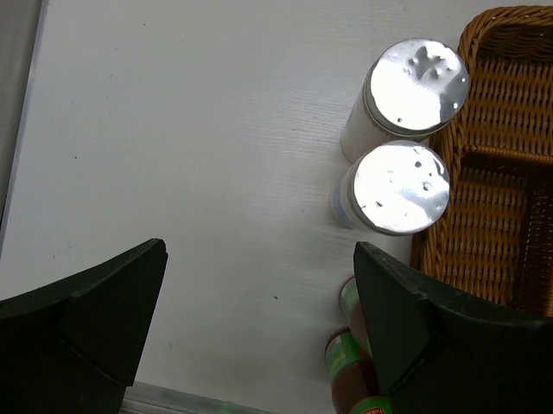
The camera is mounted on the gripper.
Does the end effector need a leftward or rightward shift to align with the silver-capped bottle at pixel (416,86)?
Right.
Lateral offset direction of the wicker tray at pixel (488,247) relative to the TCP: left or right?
Right.
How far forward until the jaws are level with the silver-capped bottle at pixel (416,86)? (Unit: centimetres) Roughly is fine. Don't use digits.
Ten centimetres.
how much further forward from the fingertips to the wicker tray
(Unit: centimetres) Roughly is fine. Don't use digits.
Ten centimetres.
